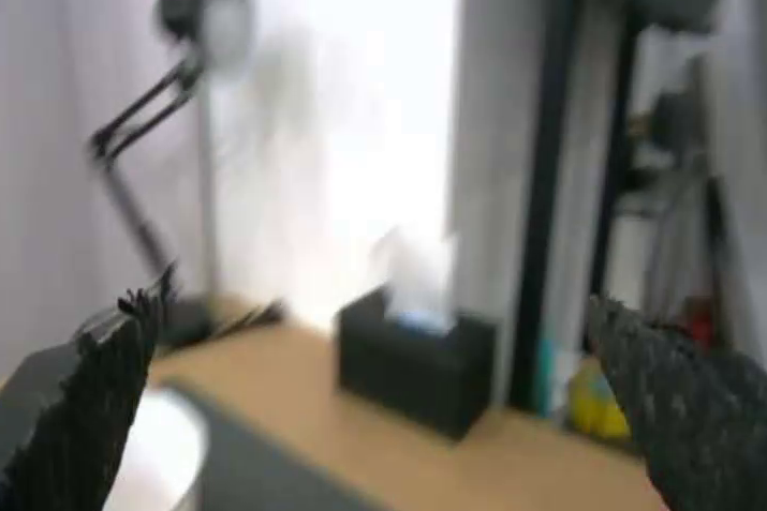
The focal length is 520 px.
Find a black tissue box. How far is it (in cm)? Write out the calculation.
Location: (427, 376)
Endpoints: (338, 339), (490, 386)
Span in pixels = √((490 - 338)² + (386 - 339)²) = 159 px
Physical span ≈ 22.0 cm
Distance from the camera = focal length × physical span / span in pixels = 520 × 22.0 / 159 = 71.9 cm
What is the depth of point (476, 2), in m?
0.71
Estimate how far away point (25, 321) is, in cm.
114.2
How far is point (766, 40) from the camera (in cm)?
139.8
